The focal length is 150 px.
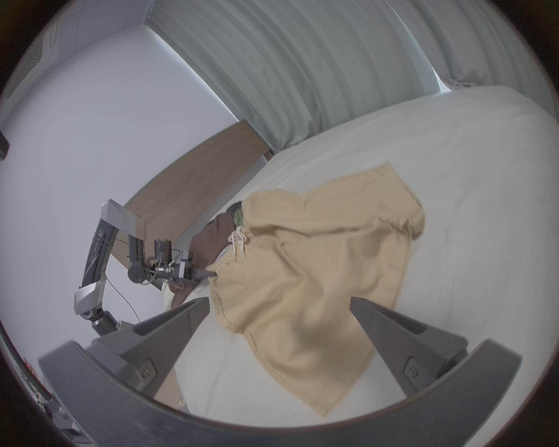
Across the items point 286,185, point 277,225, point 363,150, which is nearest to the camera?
point 277,225

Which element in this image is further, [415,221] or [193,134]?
[193,134]

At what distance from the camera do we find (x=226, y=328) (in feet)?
0.67

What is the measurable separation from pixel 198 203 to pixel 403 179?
3.547ft

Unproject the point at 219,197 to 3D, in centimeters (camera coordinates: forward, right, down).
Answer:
(108.6, -44.6, -20.0)

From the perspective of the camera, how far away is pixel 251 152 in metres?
1.26

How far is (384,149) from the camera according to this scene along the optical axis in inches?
13.60

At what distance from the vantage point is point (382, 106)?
69.6cm

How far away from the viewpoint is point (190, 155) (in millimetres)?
947

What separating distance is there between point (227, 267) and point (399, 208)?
410mm

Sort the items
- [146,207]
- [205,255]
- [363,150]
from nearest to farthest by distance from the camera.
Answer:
1. [363,150]
2. [205,255]
3. [146,207]

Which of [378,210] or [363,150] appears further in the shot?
[363,150]

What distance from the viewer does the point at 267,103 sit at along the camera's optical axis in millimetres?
1056

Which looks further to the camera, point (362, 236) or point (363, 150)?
point (363, 150)

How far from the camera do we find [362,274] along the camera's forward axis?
5.86 inches

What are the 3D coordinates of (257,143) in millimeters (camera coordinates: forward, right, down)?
(1304, -196, -751)

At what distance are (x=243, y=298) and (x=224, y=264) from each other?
0.20 m

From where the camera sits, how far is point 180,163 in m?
0.90

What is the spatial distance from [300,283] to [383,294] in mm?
121

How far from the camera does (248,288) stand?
0.28m

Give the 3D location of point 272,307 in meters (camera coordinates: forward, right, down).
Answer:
(0.221, -0.010, 0.132)

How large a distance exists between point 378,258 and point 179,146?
1322 mm

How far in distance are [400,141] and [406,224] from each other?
36.3cm
